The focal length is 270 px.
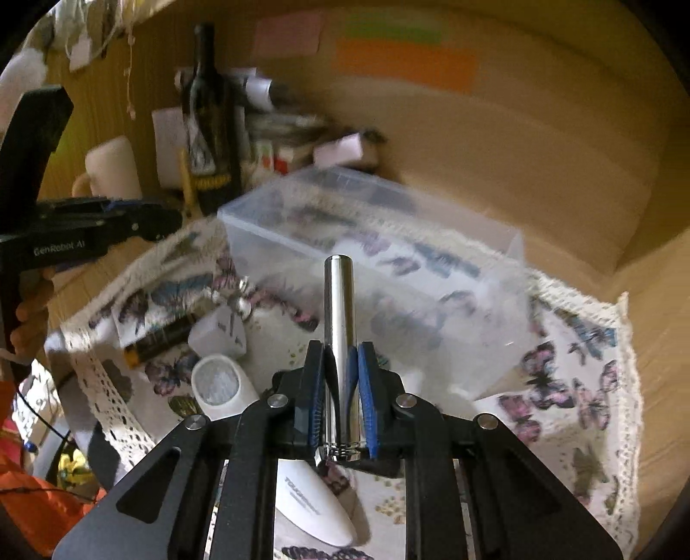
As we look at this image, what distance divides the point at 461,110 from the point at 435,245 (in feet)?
0.636

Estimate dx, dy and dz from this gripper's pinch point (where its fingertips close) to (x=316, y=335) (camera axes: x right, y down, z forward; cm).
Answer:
(-1.9, 0.4, 8.6)

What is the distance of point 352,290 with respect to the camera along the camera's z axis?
0.424ft

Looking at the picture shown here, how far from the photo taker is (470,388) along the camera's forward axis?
0.176 meters

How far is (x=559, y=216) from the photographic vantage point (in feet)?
0.894

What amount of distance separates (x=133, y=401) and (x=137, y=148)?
393mm

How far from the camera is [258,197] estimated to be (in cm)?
24.4

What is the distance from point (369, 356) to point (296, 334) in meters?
0.122

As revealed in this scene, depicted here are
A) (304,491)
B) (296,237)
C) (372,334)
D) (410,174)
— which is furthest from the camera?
(410,174)

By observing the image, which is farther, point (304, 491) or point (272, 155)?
point (272, 155)

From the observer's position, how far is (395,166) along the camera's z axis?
0.372 m

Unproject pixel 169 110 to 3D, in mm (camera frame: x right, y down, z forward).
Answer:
(-276, -286, 298)

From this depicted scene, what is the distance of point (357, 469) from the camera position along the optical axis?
0.461ft

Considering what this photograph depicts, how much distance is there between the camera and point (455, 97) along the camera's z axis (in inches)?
10.37

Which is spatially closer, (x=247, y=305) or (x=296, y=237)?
(x=247, y=305)

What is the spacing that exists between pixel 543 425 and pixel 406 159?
37.7 cm

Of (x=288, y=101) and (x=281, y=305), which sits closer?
(x=281, y=305)

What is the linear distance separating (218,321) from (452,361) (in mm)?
166

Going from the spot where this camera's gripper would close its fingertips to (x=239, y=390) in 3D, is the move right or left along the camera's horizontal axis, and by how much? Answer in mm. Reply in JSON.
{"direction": "left", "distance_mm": 59}

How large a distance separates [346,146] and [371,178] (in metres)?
0.076

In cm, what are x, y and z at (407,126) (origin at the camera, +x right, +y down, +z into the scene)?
(10.0, -22.9, 32.4)

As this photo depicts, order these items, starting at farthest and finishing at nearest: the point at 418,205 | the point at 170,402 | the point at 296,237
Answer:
the point at 296,237, the point at 418,205, the point at 170,402

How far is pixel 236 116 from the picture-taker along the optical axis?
0.946ft

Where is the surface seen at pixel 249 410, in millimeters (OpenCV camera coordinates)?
(-27, 38, 72)

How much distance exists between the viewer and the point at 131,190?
0.296 metres

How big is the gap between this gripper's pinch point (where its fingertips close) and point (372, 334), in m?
0.092

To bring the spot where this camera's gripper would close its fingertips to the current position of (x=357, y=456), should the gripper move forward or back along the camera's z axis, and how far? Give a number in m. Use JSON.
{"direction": "back", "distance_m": 0.042}
